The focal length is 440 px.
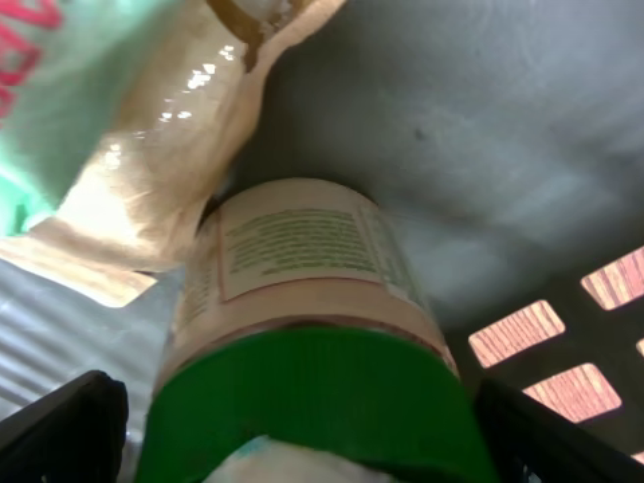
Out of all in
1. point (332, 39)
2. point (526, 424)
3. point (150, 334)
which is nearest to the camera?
point (526, 424)

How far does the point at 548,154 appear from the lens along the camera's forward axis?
0.128 metres

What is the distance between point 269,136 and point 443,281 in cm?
7.7

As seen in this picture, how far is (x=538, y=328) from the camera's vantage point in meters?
0.131

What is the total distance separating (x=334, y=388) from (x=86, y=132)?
0.051 m

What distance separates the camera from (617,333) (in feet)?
0.387

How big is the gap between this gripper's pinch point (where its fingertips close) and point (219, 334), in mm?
29

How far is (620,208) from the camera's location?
135mm

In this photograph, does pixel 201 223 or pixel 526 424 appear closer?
pixel 526 424

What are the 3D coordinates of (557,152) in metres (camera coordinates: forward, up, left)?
(0.127, 0.025, -0.066)

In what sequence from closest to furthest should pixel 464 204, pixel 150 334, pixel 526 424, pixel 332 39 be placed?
1. pixel 526 424
2. pixel 332 39
3. pixel 464 204
4. pixel 150 334

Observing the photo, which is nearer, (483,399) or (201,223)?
(483,399)

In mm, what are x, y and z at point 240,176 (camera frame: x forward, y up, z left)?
(123, 18, 23)

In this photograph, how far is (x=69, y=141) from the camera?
59 mm

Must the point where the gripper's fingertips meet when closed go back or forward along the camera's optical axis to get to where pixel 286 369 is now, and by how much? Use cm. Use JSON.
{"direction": "back", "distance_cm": 3.0}

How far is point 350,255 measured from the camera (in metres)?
0.091

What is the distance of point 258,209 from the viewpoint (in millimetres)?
107

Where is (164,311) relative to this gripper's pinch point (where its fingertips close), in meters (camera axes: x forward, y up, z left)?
(0.055, 0.009, 0.049)

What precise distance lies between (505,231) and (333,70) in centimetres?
7.4

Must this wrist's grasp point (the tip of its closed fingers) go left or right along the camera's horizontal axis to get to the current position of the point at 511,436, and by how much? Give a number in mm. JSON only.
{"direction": "right", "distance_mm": 42}

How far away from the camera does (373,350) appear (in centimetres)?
7.0

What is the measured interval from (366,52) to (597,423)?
0.348 feet

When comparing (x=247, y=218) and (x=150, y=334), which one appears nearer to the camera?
(x=247, y=218)

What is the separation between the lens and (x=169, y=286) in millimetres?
144

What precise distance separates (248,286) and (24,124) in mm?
44

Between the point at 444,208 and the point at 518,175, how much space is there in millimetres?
23

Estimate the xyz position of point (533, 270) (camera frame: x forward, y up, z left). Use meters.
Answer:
(0.142, -0.009, -0.066)
